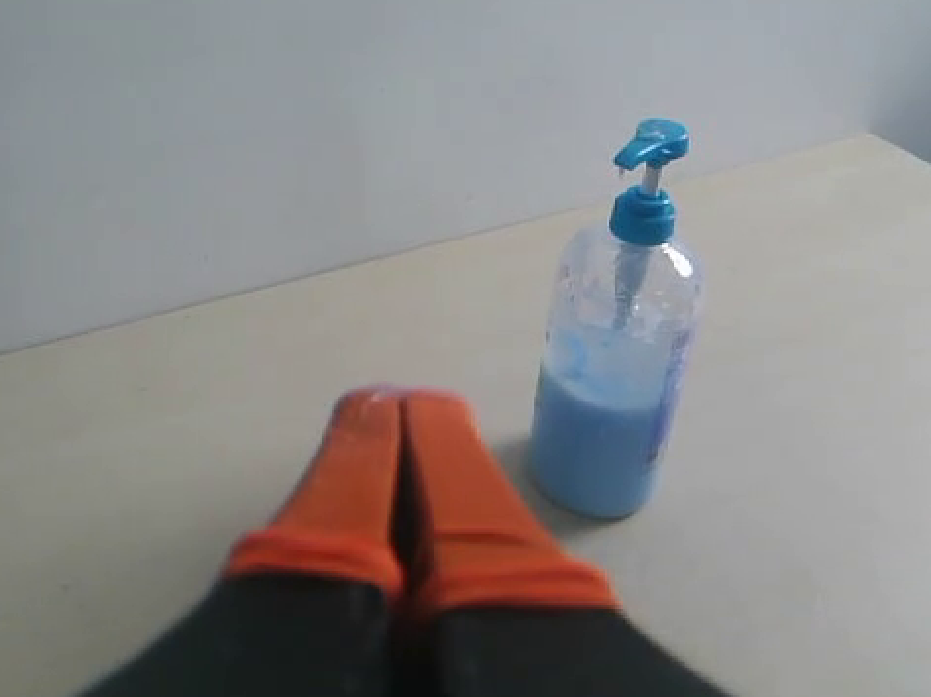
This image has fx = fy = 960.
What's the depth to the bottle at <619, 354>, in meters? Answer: 0.547m
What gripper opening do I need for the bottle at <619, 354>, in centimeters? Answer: 8.2cm
